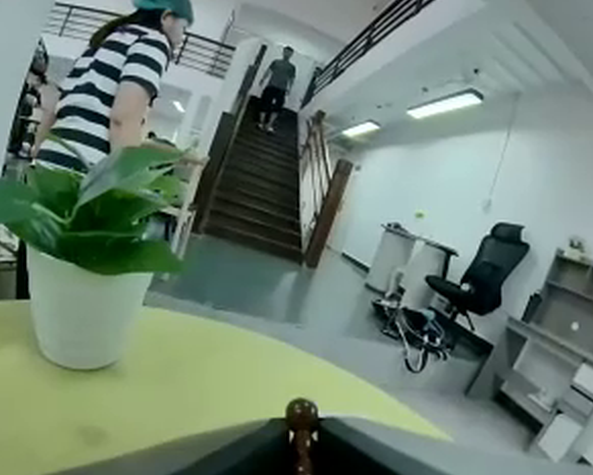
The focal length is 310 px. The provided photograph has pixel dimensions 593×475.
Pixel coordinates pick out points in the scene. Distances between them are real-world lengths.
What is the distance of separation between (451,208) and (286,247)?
5.929ft

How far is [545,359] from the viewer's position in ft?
5.556

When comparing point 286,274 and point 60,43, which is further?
point 60,43

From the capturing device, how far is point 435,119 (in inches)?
145.09

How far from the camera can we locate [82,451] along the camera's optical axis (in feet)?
0.466

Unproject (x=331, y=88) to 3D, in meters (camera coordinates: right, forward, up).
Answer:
(0.519, 4.379, 2.231)

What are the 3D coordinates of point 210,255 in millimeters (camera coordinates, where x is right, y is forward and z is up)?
(-677, 2371, -142)

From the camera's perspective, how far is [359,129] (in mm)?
4454

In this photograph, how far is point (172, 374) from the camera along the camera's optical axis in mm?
251

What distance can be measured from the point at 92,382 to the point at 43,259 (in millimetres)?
107

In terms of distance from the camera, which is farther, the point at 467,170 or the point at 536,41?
the point at 467,170

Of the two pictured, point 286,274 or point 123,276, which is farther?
point 286,274

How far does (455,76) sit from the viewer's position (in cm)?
275.0

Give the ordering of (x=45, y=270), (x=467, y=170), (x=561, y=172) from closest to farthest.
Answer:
(x=45, y=270) < (x=561, y=172) < (x=467, y=170)

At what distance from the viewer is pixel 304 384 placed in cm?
30.6

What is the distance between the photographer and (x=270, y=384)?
0.288m

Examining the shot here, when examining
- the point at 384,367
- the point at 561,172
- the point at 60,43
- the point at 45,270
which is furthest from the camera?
the point at 60,43

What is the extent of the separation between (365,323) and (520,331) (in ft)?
3.449

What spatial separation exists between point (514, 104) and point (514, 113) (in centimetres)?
9.7

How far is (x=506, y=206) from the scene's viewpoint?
2438 mm

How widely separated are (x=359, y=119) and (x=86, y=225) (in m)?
4.919

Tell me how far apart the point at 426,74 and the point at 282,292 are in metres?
2.654

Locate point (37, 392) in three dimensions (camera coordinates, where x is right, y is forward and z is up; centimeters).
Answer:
(-18.7, 16.5, -10.9)
